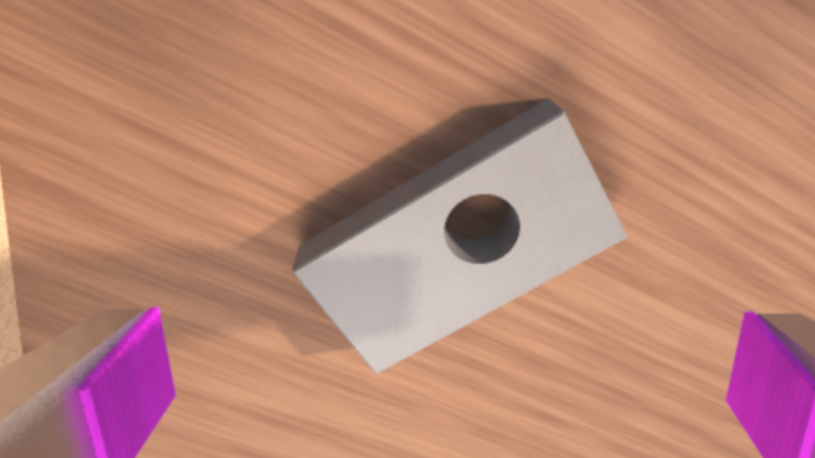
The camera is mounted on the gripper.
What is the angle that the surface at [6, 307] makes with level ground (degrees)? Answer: 71°.
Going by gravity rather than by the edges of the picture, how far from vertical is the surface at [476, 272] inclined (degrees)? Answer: 89°.
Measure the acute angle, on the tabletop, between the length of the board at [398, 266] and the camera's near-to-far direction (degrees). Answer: 63°.
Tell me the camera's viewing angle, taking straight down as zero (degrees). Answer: 24°.
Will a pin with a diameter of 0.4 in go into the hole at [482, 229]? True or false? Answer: True.
